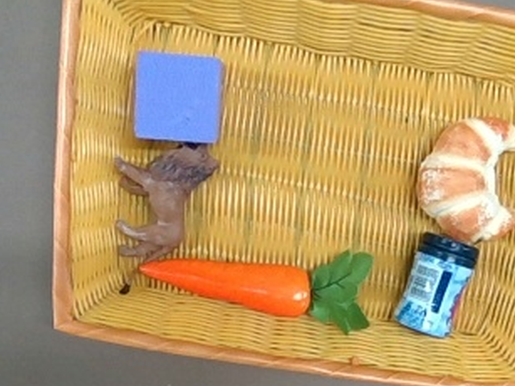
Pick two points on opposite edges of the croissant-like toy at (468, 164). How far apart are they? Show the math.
Physical size ≈ 9.5 cm
Endpoints: (467, 120), (470, 242)
Size in the image = √((470 - 467)² + (242 - 120)²) = 122 px
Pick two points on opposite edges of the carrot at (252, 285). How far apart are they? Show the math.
Physical size ≈ 16.8 cm
Endpoints: (154, 280), (357, 291)
Size in the image = √((357 - 154)² + (291 - 280)²) = 203 px
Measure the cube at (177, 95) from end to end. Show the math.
Physical size ≈ 6.1 cm
Endpoints: (174, 141), (181, 54)
Size in the image = √((181 - 174)² + (141 - 54)²) = 87 px
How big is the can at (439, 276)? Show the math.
Physical size ≈ 7.7 cm
Endpoints: (422, 330), (452, 238)
Size in the image = √((452 - 422)² + (330 - 238)²) = 97 px
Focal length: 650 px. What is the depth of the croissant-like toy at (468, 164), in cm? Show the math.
Depth = focal length × physical size / size in the image = 650 × 9.5 / 122 = 50.6 cm
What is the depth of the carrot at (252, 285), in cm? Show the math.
Depth = focal length × physical size / size in the image = 650 × 16.8 / 203 = 53.8 cm
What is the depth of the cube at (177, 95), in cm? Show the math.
Depth = focal length × physical size / size in the image = 650 × 6.1 / 87 = 45.6 cm
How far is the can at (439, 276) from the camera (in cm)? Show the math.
Depth = focal length × physical size / size in the image = 650 × 7.7 / 97 = 51.6 cm
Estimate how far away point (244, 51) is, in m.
0.522
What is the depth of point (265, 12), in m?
0.483
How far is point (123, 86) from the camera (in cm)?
52.0
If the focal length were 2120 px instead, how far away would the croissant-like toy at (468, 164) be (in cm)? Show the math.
Depth = focal length × physical size / size in the image = 2120 × 9.5 / 122 = 165.1 cm
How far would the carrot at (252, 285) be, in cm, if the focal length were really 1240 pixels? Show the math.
Depth = focal length × physical size / size in the image = 1240 × 16.8 / 203 = 102.6 cm
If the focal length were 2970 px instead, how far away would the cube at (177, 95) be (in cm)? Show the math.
Depth = focal length × physical size / size in the image = 2970 × 6.1 / 87 = 208.2 cm
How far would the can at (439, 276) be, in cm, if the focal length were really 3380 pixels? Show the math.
Depth = focal length × physical size / size in the image = 3380 × 7.7 / 97 = 268.3 cm
